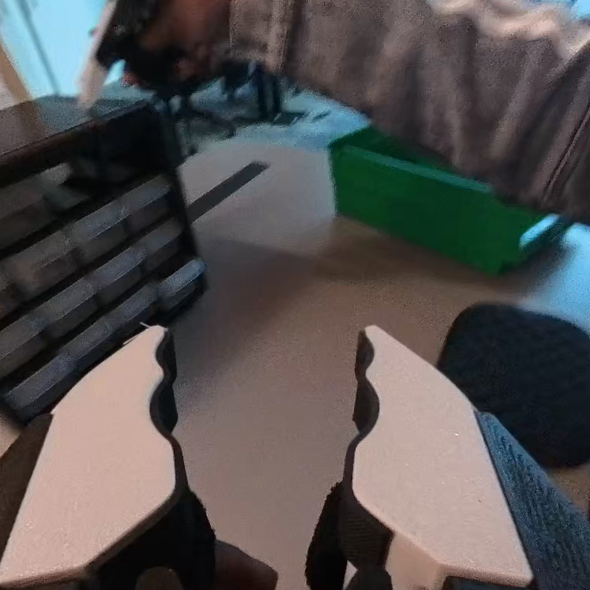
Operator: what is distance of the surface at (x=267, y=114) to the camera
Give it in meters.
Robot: About 3.475 m.
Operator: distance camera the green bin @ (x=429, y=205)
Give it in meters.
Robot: It's 0.532 m away.
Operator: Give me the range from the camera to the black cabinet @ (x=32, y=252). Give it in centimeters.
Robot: Somewhere near 32.2 cm.
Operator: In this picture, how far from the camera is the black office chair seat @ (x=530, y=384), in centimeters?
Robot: Approximately 35.5 cm.
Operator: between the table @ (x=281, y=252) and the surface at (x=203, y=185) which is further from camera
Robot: Farther: the surface at (x=203, y=185)
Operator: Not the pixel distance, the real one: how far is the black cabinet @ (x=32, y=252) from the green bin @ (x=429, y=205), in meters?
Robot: They're about 0.430 m apart.
